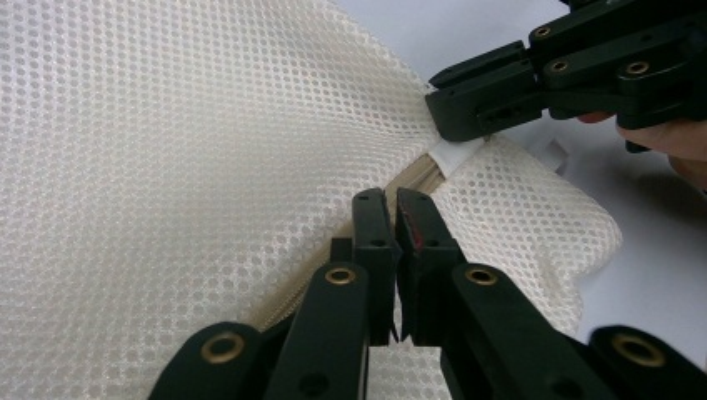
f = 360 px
<question>closest to cam between the spot at (277, 329) and the zipper @ (417, 177)?</question>
<answer>the spot at (277, 329)</answer>
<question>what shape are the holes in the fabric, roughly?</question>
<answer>Small and roundish</answer>
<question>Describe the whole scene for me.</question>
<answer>A white mesh fabric item, probably a bag, lies on a pale surface with a beige zipper-like strip running diagonally across it. A black gripper in the foreground has its jaws over the strip, and a second black gripper at the upper right is holding the fabric near a white tab at the strip's end. Part of a hand is visible at the right edge.</answer>
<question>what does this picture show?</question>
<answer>Two black grippers at work on a white mesh fabric item with a beige zipper-like strip, on a pale surface.</answer>
